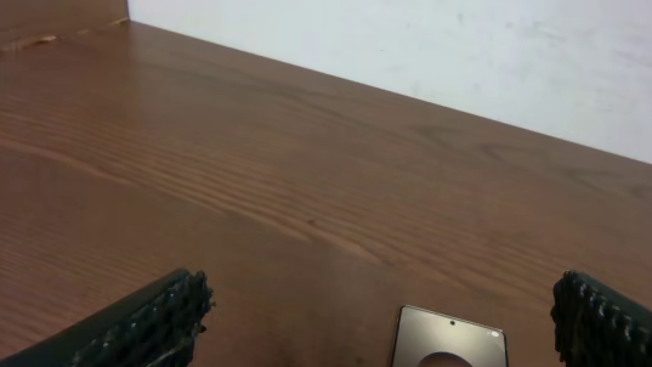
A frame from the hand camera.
Q1. Estimate the distance between the fingertips and the phone located at x=444, y=343. Reply in plain English.
A1. 0.198 m away.

